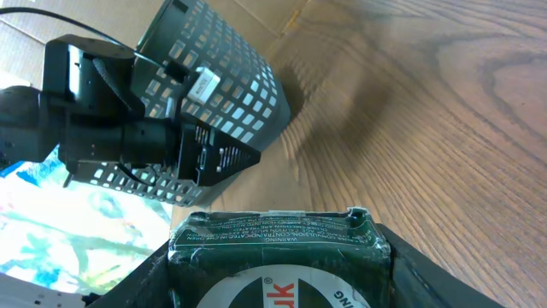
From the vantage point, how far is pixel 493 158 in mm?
232

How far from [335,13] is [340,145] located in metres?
0.359

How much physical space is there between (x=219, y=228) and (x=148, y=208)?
3.761 ft

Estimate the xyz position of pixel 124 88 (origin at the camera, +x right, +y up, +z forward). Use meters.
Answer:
(-0.145, 0.064, 0.273)

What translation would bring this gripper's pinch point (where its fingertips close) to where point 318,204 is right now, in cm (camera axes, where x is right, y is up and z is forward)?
(6.4, -3.5, 27.5)

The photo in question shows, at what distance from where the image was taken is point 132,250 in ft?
4.002

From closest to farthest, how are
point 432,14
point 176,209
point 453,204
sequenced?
1. point 453,204
2. point 432,14
3. point 176,209

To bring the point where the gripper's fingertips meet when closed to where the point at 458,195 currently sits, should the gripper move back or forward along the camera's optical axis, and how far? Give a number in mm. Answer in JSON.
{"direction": "forward", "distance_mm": 145}

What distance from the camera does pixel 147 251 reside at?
123.9cm

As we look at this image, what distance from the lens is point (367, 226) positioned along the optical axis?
84mm

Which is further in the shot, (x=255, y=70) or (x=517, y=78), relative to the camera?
(x=255, y=70)

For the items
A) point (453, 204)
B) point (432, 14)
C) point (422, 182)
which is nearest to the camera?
point (453, 204)

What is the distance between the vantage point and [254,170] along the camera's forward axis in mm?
555

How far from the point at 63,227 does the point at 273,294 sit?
134.1cm

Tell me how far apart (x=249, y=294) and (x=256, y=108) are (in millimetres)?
427

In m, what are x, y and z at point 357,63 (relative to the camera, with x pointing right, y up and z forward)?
(0.141, 0.144, 0.448)

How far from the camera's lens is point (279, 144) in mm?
525

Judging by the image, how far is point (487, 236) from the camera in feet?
0.691

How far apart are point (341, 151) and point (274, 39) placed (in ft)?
1.875

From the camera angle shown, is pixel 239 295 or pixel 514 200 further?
pixel 514 200

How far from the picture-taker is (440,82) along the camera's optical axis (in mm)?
307

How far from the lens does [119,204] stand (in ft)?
3.522

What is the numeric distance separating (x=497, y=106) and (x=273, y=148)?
1.154 feet

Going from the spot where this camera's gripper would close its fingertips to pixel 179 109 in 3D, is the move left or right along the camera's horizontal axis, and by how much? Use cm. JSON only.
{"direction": "left", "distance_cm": 10.5}

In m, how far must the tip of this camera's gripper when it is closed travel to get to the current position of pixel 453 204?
0.216

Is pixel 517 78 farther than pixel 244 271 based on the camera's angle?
Yes

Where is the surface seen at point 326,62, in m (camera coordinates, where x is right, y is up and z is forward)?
(0.106, 0.174, 0.530)
